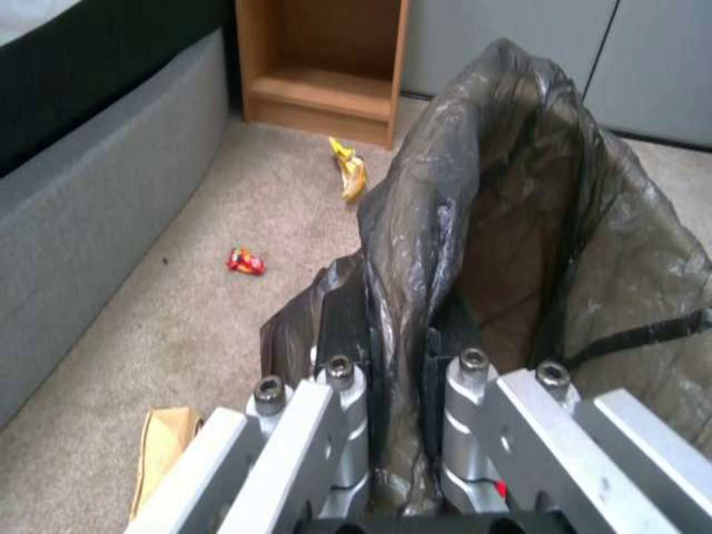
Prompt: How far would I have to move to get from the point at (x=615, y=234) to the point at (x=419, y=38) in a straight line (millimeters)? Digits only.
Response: 999

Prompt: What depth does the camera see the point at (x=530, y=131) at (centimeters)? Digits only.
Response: 15.1

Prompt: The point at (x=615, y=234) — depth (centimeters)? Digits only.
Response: 15.4

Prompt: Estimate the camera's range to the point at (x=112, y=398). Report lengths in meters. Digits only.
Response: 0.433

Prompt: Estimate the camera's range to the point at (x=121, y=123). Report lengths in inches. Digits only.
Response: 19.1

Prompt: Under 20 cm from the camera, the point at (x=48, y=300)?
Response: no

